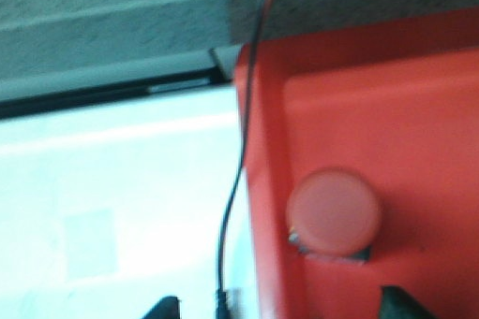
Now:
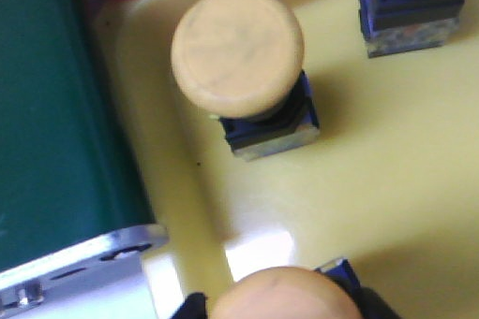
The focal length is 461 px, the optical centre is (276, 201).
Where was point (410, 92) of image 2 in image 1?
out of view
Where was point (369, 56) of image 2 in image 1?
out of view
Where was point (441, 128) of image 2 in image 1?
out of view
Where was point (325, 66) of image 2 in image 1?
out of view
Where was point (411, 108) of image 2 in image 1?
out of view
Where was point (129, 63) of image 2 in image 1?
out of view
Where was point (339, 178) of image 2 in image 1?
out of view
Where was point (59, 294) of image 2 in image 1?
out of view
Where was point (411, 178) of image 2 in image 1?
out of view
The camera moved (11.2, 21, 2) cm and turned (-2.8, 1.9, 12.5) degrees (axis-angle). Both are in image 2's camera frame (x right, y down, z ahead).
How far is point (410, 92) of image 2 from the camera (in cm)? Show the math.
Same point in image 1: out of view, so can't triangulate
Depth by eye ≈ 19.9 cm
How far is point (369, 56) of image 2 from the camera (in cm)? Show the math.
Same point in image 1: out of view, so can't triangulate
Depth by eye ≈ 20.2 cm
